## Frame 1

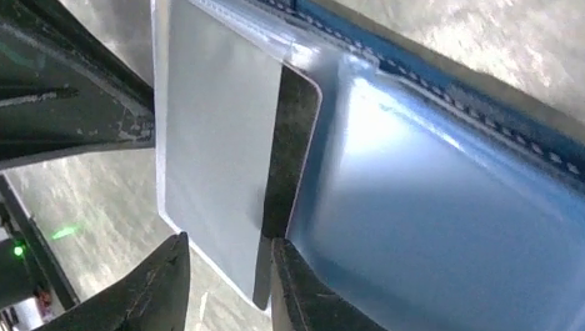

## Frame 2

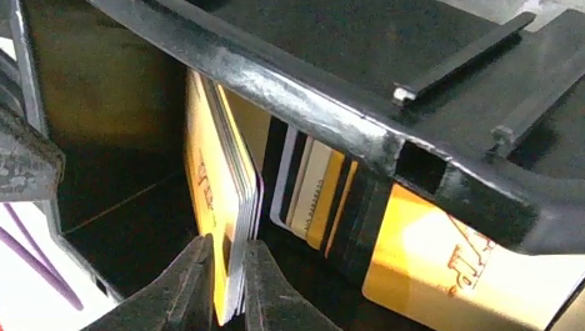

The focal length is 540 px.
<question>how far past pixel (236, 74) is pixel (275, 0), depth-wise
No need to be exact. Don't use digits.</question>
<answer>twenty-eight millimetres</answer>
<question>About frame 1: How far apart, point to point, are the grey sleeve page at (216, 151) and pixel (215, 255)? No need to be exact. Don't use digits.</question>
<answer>forty millimetres</answer>
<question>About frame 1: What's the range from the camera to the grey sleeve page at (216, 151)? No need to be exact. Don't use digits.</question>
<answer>one hundred fifty-five millimetres</answer>
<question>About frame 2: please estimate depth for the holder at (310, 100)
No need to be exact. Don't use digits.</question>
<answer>eighty-six millimetres</answer>
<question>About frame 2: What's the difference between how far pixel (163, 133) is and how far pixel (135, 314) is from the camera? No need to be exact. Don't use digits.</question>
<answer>one hundred twenty-four millimetres</answer>
